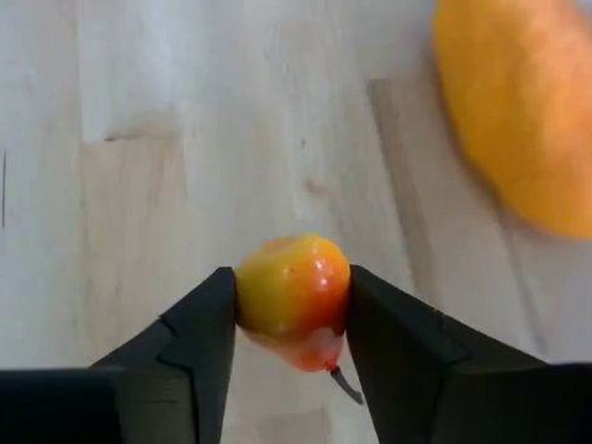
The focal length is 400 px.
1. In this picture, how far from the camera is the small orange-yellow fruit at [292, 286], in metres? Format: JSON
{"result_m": 0.09}
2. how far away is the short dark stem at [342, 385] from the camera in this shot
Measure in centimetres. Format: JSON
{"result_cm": 16}
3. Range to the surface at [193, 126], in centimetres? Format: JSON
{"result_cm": 18}
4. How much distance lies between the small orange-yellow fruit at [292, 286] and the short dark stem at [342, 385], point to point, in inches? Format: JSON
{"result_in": 3}
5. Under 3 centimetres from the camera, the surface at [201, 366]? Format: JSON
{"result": false}
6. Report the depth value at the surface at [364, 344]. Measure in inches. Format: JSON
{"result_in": 4}
